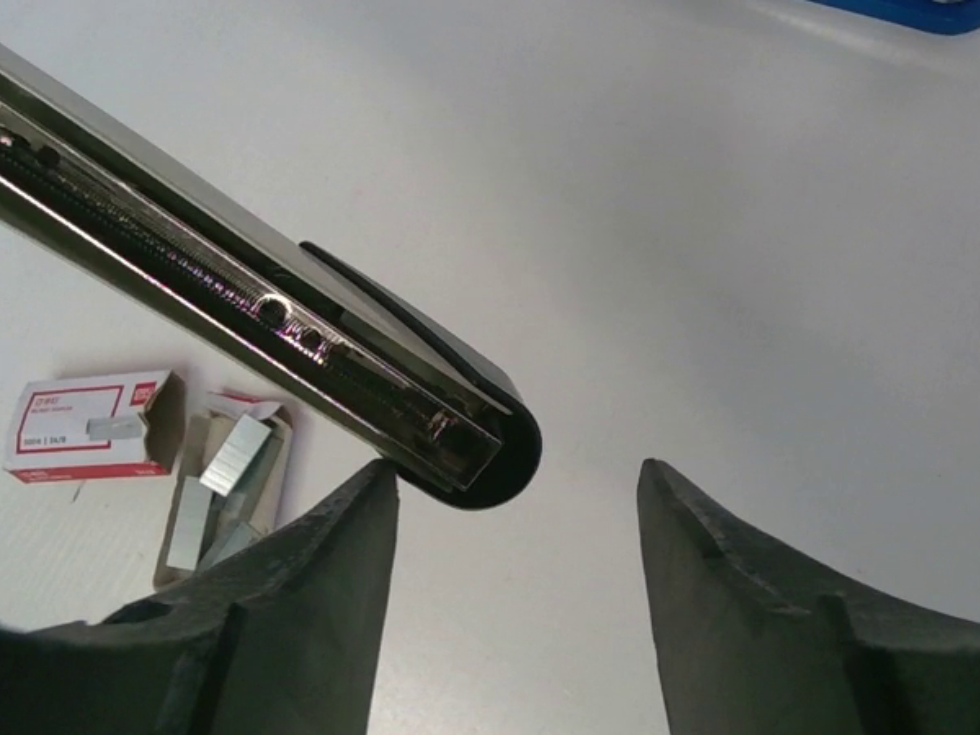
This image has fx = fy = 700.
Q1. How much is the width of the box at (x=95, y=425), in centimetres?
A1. 4.1

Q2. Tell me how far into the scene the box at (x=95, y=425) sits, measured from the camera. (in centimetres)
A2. 27.0

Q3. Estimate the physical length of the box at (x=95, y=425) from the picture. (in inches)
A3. 2.7

